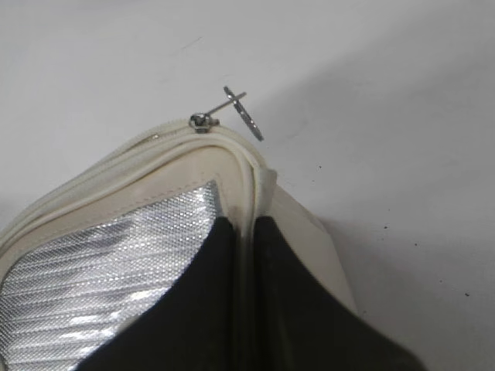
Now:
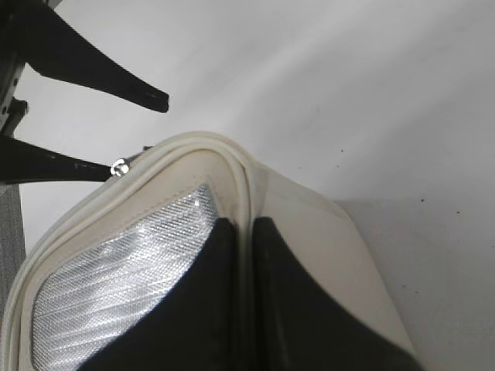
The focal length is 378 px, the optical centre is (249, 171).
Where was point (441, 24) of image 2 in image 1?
[448, 72]
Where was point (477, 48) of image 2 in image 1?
[477, 104]
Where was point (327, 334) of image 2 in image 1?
on the gripper
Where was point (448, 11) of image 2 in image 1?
[458, 62]
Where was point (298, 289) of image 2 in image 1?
on the gripper
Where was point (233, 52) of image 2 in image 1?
[241, 48]
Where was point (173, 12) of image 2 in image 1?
out of view
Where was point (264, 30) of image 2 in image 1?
[276, 34]
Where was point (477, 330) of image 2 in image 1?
hidden
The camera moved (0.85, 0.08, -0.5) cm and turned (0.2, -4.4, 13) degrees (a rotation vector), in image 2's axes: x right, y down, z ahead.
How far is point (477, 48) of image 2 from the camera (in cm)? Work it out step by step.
Same point in image 1: (477, 104)
Lens distortion: small
Without the rotation = (477, 104) rotated by (-0.2, 4.4, -13) degrees = (496, 47)
Shift in x = 496 - 477 = 19 px
Pixels from centre = 496 - 249 = 247 px
Depth = (focal length * move right - pixels from centre * move ahead) / shift = (378 * 0.85 - 247 * (-0.5)) / 19 = (321.3 - (-123.5)) / 19 = 444.8 / 19 = 23.4 cm
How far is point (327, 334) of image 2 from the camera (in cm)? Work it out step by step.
Same point in image 1: it moves with the camera, so can't triangulate
Depth by eye: about 6.4 cm
